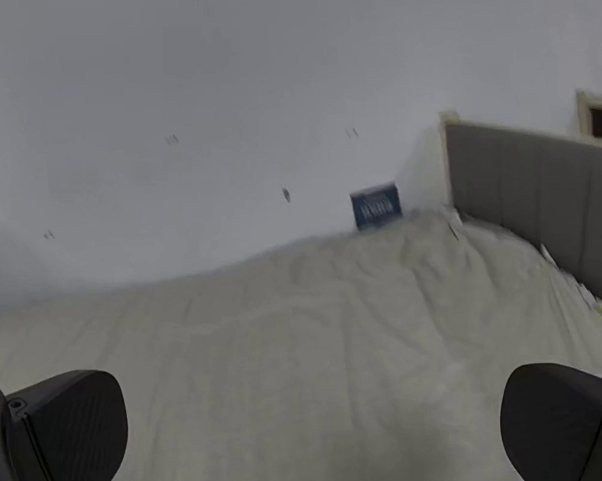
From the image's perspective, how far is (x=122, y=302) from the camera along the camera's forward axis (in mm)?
1093

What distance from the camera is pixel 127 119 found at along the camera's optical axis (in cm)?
105.2

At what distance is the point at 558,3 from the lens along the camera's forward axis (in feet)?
3.299

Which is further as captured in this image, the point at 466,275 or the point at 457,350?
the point at 466,275

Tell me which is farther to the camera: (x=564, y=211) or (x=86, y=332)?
(x=86, y=332)

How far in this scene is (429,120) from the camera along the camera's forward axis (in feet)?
3.819

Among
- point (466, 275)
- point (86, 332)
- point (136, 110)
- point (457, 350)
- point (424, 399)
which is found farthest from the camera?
point (136, 110)

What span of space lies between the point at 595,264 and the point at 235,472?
2.451 feet

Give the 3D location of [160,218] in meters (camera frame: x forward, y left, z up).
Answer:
(1.191, 0.515, 0.073)

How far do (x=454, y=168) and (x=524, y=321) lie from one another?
665 millimetres

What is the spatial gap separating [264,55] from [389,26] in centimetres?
45.9

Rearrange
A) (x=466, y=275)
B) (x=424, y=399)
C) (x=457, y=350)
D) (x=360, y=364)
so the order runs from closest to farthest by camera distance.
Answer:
(x=424, y=399)
(x=457, y=350)
(x=360, y=364)
(x=466, y=275)

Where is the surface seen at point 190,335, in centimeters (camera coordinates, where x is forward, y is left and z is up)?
(83.4, 28.1, -24.5)

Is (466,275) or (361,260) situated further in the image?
(361,260)

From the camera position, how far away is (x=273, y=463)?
1.523ft

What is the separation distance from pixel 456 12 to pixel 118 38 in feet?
4.106

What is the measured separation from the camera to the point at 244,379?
65.0cm

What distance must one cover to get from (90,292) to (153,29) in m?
1.053

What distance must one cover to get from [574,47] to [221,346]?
6.156ft

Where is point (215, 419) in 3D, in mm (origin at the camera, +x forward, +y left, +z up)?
(566, 157, -328)

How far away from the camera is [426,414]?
0.475 m

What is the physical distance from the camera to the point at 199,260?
1259mm

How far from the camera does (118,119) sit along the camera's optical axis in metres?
1.047
